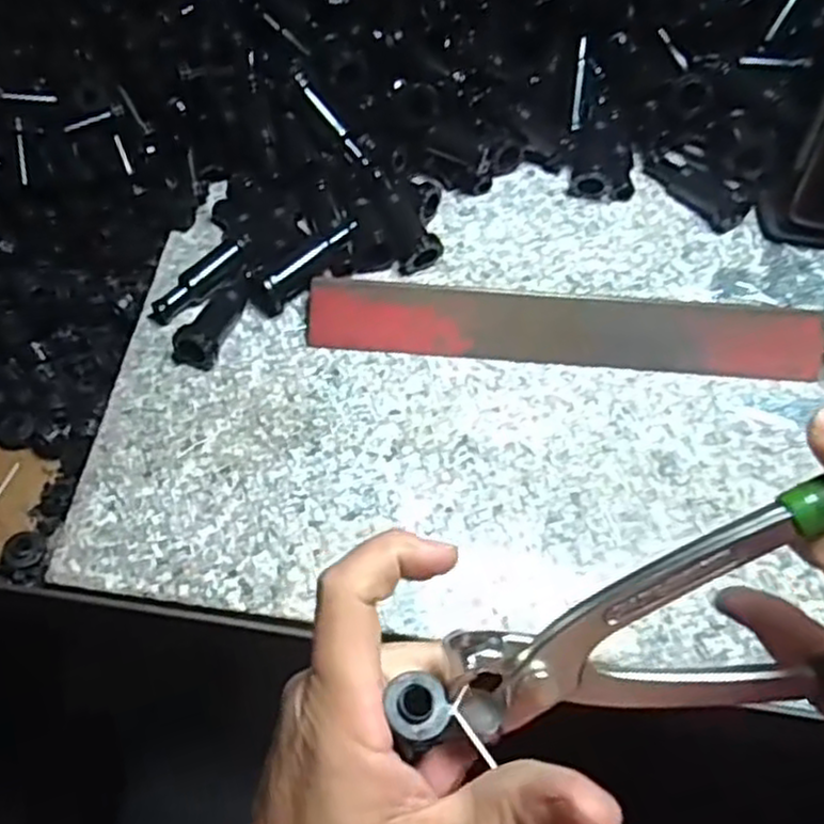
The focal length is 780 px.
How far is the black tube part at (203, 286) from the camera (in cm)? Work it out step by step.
Opposite edges: (152, 320), (246, 243)
True span ≈ 6.8 cm
Span in pixels = √((246 - 152)² + (320 - 243)²) = 122 px
Depth = focal length · true span / span in pixels = 780 · 6.8 / 122 = 43.5 cm
